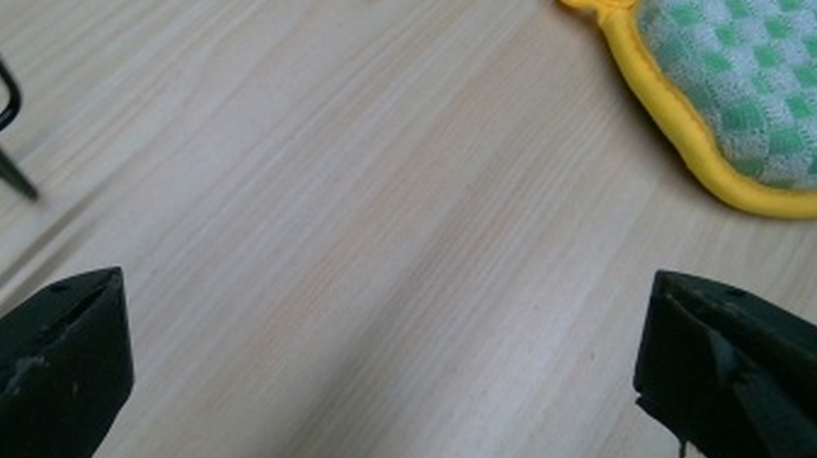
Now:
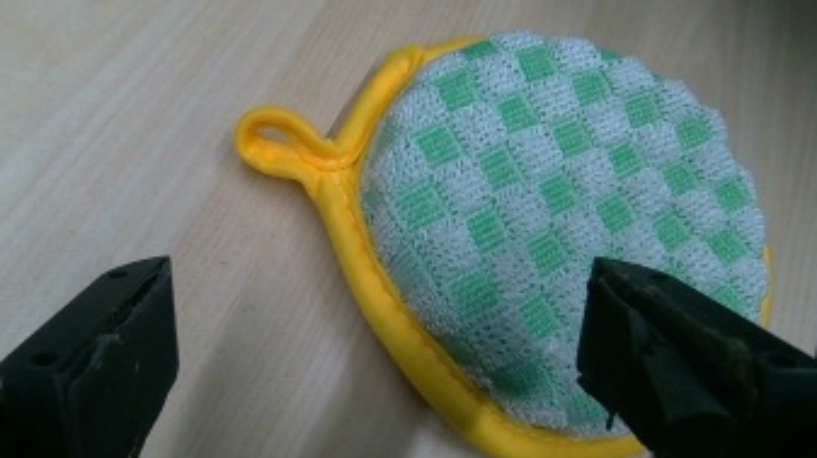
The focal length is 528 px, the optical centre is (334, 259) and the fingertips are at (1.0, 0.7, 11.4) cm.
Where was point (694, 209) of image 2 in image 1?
out of view
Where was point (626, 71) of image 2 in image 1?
out of view
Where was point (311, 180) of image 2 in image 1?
[602, 12]
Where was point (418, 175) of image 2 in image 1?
[684, 0]
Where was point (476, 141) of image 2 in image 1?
out of view
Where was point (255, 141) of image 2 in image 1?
out of view
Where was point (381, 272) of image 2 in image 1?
[651, 59]
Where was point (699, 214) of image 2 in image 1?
out of view
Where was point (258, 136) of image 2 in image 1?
out of view
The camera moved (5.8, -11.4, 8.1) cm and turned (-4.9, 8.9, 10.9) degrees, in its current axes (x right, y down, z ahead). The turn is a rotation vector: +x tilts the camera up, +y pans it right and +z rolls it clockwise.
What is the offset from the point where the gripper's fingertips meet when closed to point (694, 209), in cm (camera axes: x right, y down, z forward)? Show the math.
Match in image 1: out of view, so can't triangulate
Depth by eye ≈ 13.3 cm
Right of the camera = (x - centre x) · depth / focal length = (694 - 334) · 13.3 / 528 = 9.1 cm
Down from the camera = (y - centre y) · depth / focal length = (209 - 259) · 13.3 / 528 = -1.3 cm
Offset = (right, down, depth) - fingertips = (9.1, -1.3, 13.3) - (1.0, 0.7, 11.4) = (8.1, -2.0, 1.9) cm
Is that point where the fingertips would close? no
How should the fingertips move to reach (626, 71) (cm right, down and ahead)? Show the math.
Match in image 1: out of view, so can't triangulate
Depth by eye ≈ 13.7 cm
Right of the camera = (x - centre x) · depth / focal length = (626 - 334) · 13.7 / 528 = 7.6 cm
Down from the camera = (y - centre y) · depth / focal length = (71 - 259) · 13.7 / 528 = -4.9 cm
Offset = (right, down, depth) - fingertips = (7.6, -4.9, 13.7) - (1.0, 0.7, 11.4) = (6.6, -5.6, 2.3) cm
Is that point where the fingertips would close? no
